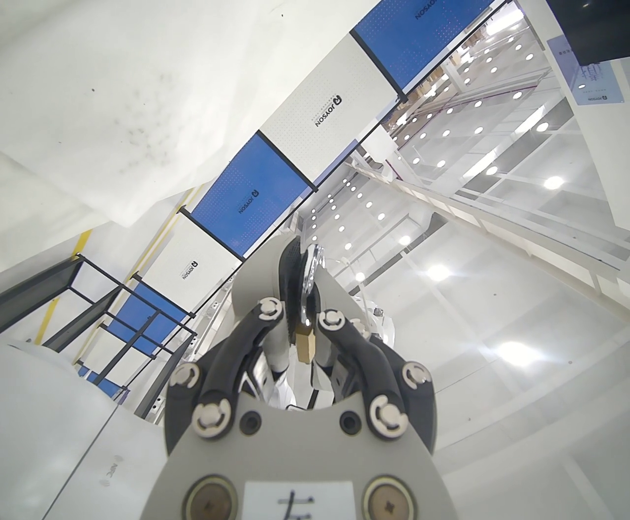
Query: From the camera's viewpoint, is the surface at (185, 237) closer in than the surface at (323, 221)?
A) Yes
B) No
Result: A
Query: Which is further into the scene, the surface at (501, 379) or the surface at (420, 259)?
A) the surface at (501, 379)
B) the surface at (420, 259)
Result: B
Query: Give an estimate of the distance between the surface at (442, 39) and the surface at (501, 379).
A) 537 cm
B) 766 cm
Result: B
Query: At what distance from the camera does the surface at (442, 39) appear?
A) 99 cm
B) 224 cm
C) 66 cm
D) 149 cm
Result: B
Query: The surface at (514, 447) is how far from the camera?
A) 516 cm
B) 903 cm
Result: A
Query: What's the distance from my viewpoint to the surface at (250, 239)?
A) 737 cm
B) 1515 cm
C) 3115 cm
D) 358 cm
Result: D
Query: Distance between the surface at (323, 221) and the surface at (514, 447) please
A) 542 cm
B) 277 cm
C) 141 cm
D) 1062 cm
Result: D
